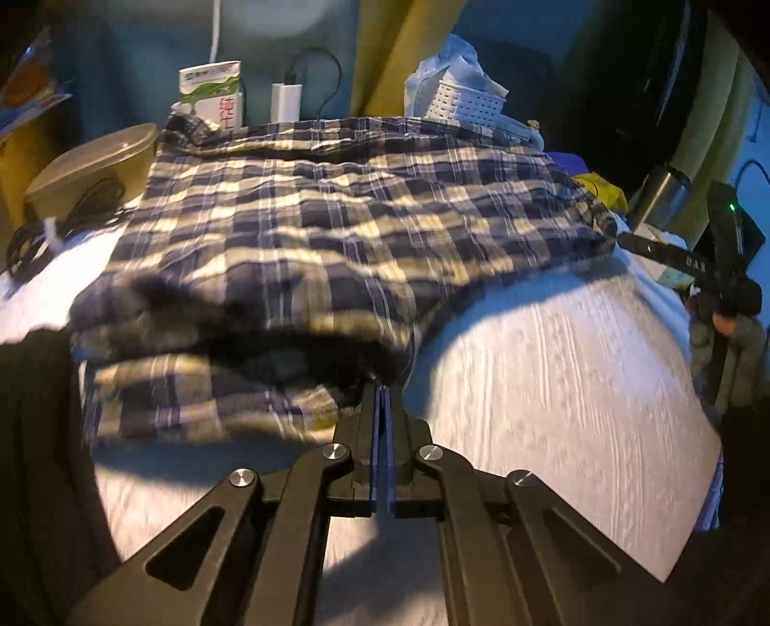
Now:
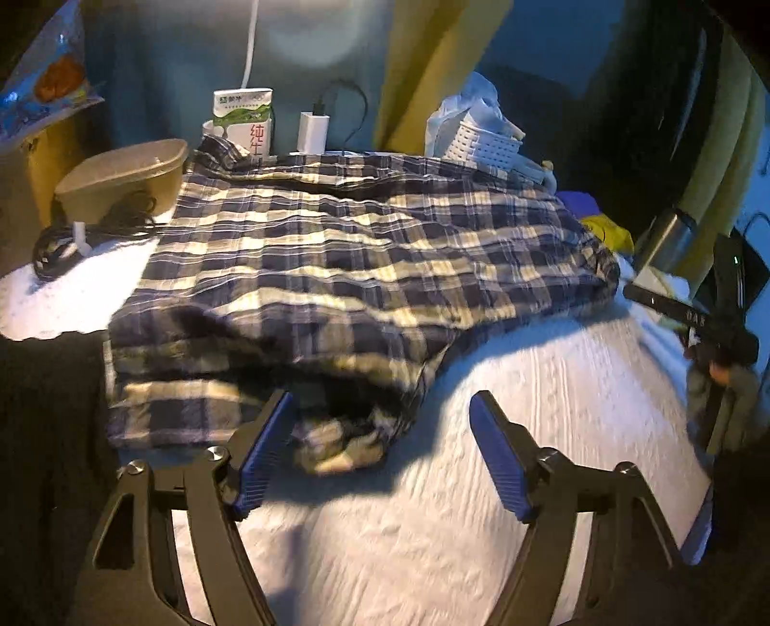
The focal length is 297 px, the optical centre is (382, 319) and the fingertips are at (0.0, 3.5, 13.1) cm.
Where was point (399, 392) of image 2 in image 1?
[388, 353]
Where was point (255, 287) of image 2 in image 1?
[223, 251]
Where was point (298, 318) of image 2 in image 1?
[268, 276]
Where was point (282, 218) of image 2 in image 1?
[254, 185]
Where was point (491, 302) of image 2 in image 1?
[485, 255]
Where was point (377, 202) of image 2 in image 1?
[356, 163]
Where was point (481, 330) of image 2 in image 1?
[476, 286]
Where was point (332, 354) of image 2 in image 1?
[308, 313]
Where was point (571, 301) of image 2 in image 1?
[569, 255]
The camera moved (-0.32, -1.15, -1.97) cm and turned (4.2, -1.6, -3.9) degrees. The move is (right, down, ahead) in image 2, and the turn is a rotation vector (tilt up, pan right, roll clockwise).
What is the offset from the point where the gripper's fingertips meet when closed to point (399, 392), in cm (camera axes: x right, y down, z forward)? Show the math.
In image 1: (388, 353)
Lens distortion: too large to triangulate
Depth ≈ 13.9 cm
Right of the camera = (x - centre x) × depth / focal length = (399 - 382) × 13.9 / 297 = 0.8 cm
Down from the camera = (y - centre y) × depth / focal length = (392 - 319) × 13.9 / 297 = 3.4 cm
Offset = (right, down, depth) - fingertips = (0.8, 3.4, 13.9) - (0.0, 3.5, 13.1) = (0.8, -0.1, 0.8) cm
Would the fingertips close on that exact spot? maybe
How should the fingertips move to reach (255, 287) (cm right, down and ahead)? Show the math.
In image 1: (223, 251)
Lens distortion: too large to triangulate
Depth ≈ 15.9 cm
Right of the camera ≈ -7.3 cm
Down from the camera ≈ -1.8 cm
Offset = (right, down, depth) - fingertips = (-7.3, -1.8, 15.9) - (0.0, 3.5, 13.1) = (-7.3, -5.3, 2.8) cm
Would the fingertips close on that exact spot? no
